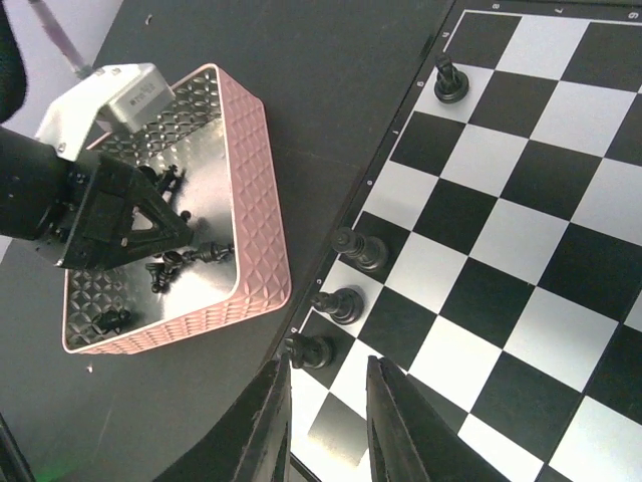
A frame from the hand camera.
| the board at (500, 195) ahead of fingertips along the gripper's axis | 0.108 m |
| wrist-cam end effector alignment to the board | 0.083 m right, 0.010 m up |
| the black pawn at (344, 303) left-right offset from the fingertips | 0.010 m right |
